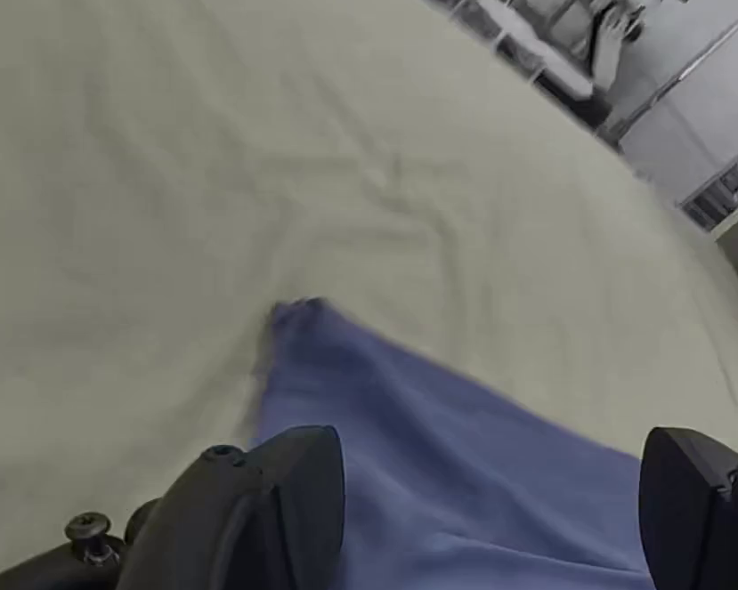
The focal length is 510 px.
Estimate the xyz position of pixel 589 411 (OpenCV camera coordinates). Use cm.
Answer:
(16.1, 9.3, 35.2)

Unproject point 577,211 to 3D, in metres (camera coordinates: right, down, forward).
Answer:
(0.270, -0.106, 0.612)

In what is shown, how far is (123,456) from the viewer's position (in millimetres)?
167

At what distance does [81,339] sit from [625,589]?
1.008 ft

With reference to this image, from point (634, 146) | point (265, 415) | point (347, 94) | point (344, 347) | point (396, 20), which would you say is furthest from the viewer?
point (634, 146)

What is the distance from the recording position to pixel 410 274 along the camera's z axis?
0.325m

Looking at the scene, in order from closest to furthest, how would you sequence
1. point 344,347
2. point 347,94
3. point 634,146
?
point 344,347, point 347,94, point 634,146

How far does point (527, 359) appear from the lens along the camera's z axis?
13.56 inches

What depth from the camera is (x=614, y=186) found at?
852 millimetres

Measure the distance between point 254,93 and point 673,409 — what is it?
1.567 feet

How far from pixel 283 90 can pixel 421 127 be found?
16.1cm

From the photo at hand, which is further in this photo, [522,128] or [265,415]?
[522,128]

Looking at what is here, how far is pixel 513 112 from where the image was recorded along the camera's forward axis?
0.714 metres

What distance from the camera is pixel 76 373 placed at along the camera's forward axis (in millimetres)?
173

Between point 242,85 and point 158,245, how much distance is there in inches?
6.41

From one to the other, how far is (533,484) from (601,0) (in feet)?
9.063

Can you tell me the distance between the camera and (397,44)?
1.884 feet

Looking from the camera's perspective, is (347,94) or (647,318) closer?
(347,94)

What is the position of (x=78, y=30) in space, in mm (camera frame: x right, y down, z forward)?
(-192, -151, 260)

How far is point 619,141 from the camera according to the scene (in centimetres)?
329.0

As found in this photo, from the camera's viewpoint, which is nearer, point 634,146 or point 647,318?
point 647,318

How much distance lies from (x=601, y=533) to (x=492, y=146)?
1.449 ft

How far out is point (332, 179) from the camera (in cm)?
33.6
